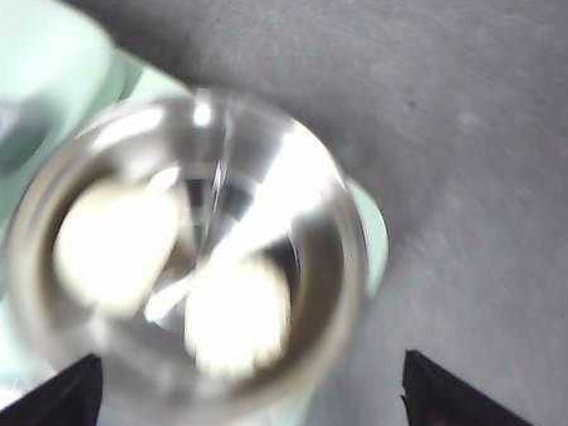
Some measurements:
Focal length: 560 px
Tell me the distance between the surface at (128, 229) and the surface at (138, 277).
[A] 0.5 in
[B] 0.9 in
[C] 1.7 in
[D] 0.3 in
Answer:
B
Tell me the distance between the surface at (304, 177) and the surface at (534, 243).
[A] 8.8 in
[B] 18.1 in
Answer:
A
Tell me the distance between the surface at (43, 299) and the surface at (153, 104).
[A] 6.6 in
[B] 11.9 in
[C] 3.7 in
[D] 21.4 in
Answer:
C
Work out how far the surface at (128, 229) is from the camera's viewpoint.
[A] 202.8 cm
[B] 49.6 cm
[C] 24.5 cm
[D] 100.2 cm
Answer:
C
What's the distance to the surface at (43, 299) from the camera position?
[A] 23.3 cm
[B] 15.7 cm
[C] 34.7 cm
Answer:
A
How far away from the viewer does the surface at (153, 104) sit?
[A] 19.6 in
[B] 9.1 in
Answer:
B
